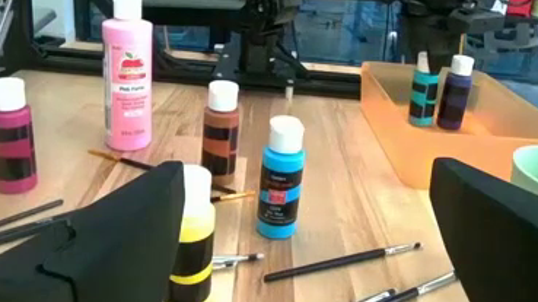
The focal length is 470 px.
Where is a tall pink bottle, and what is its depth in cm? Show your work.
Location: (127, 29)
Opposite edges: (104, 72), (150, 72)
Size in the image = 150 - 104 = 46 px
True size ≈ 4.6 cm
Distance = focal length × true size / size in the image = 470 × 4.6 / 46 = 47.0 cm
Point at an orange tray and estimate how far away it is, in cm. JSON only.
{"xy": [506, 124], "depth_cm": 60.3}
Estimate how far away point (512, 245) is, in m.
0.077
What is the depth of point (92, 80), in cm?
70.5
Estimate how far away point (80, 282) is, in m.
0.059
